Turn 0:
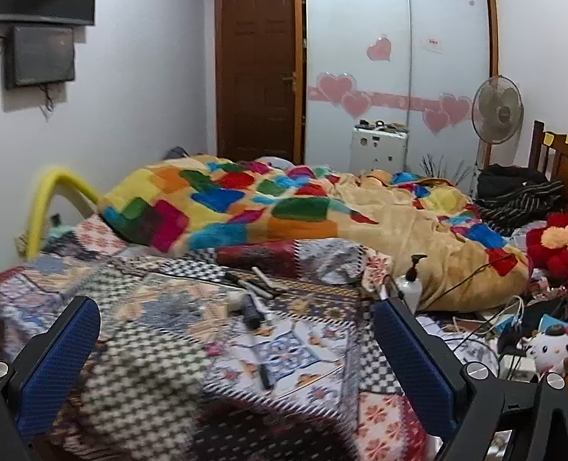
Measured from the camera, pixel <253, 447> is 408 mm away.
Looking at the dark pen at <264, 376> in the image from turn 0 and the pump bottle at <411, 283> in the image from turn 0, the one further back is the pump bottle.
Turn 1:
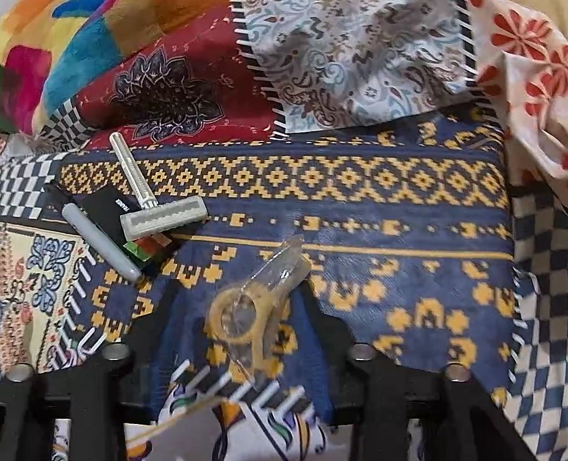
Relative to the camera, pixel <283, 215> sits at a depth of 153 mm.
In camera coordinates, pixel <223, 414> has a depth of 118 mm.
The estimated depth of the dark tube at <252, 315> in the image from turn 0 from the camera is 575 mm.
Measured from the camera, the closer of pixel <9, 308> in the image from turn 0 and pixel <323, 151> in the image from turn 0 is pixel <9, 308> in the image from turn 0.
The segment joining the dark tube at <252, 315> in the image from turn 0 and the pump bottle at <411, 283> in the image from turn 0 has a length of 359 mm.
